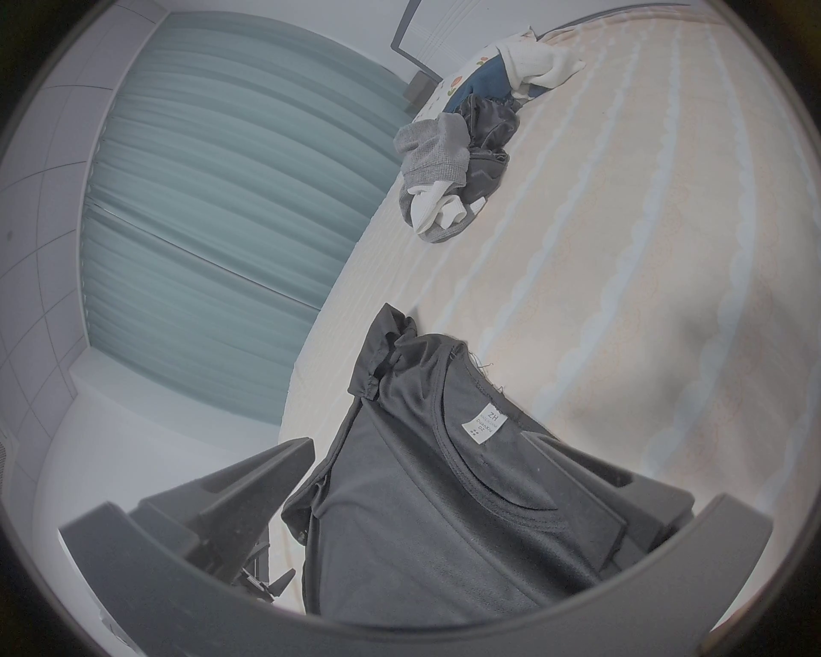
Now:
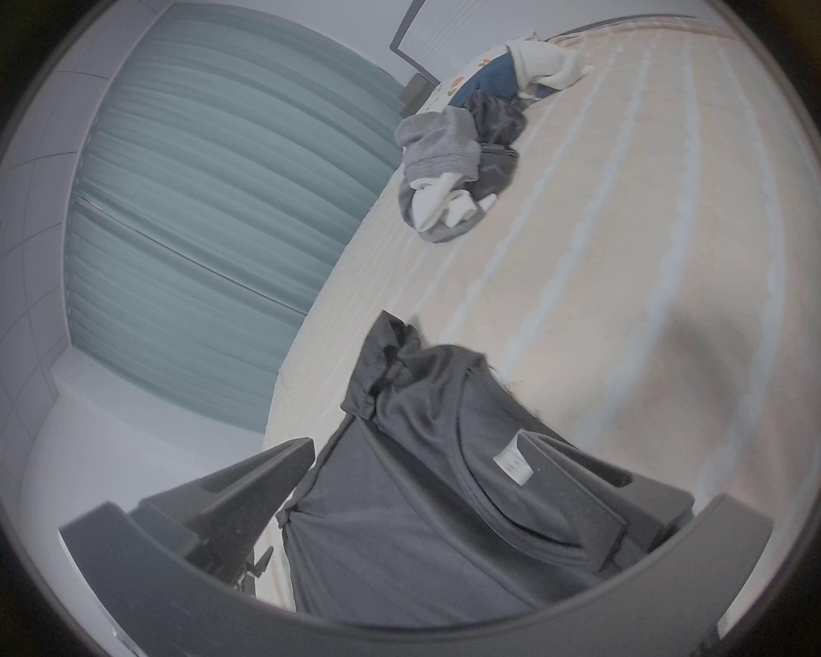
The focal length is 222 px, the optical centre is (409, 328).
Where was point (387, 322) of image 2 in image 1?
[389, 313]
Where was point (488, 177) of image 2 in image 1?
[476, 182]
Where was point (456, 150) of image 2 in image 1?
[446, 159]
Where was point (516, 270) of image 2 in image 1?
[495, 268]
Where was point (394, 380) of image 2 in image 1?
[395, 364]
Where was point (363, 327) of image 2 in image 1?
[370, 318]
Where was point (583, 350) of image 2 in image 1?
[543, 337]
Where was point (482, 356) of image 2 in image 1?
[464, 343]
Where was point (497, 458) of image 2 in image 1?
[465, 425]
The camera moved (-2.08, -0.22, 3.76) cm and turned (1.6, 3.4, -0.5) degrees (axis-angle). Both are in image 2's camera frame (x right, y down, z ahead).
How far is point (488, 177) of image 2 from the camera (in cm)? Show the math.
Same point in image 1: (476, 182)
Lens distortion: too large to triangulate
Depth by eye ≈ 23.7 cm
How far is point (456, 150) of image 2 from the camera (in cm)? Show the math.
Same point in image 1: (446, 159)
Lens distortion: too large to triangulate
Depth by eye ≈ 21.6 cm
